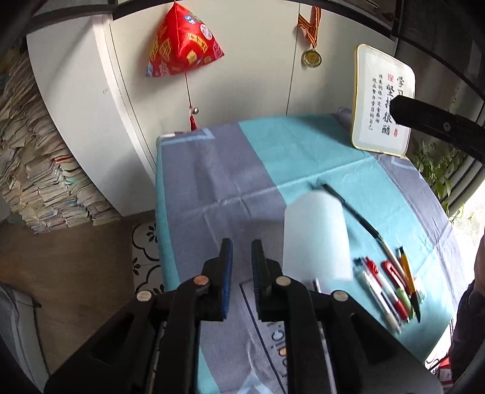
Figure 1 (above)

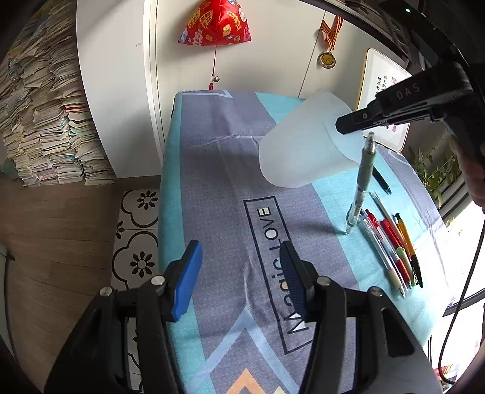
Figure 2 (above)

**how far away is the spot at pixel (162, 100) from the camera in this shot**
From the lens, the spot at pixel (162, 100) is about 543 millimetres away.

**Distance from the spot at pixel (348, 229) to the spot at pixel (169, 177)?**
The distance from the spot at pixel (169, 177) to the spot at pixel (348, 229) is 220 millimetres.

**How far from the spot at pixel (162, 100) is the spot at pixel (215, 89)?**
A string stretched from the spot at pixel (215, 89) to the spot at pixel (162, 100) would measure 297 millimetres.

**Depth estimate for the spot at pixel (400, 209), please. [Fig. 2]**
The spot at pixel (400, 209) has a depth from the camera of 245 millimetres.

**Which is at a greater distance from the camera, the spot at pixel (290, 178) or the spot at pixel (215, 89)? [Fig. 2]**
Depth comparison of the spot at pixel (290, 178) and the spot at pixel (215, 89): the farther is the spot at pixel (215, 89).

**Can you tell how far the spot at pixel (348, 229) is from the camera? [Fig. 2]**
The distance from the camera to the spot at pixel (348, 229) is 192 millimetres.

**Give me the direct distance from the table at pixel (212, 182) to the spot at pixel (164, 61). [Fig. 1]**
The Euclidean distance from the table at pixel (212, 182) to the spot at pixel (164, 61) measures 288 millimetres.

